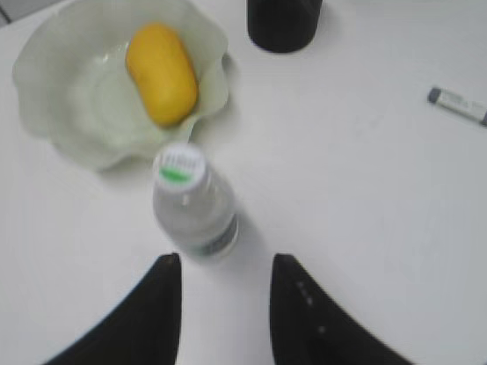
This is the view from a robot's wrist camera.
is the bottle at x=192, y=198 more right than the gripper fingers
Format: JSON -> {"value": false}
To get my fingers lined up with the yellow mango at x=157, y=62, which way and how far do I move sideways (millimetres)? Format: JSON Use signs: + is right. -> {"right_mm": -60}
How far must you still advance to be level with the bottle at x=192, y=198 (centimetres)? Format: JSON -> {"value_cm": 13.3}
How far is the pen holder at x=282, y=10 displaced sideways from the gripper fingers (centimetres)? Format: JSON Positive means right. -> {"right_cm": 6.0}
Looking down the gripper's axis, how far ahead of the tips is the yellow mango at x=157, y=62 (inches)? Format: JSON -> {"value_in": 12.8}
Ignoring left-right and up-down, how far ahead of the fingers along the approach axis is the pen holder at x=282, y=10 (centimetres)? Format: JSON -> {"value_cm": 34.9}
